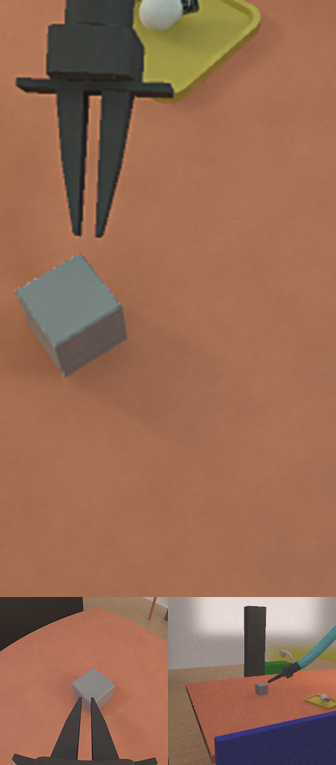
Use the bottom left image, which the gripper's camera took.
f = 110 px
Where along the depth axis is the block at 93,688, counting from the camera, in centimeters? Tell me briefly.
Roughly 18.0 centimeters from the viewpoint.
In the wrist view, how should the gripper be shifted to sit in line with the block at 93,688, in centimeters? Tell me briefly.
1.0 centimeters to the right and 0.0 centimeters up to line up with the block at 93,688.
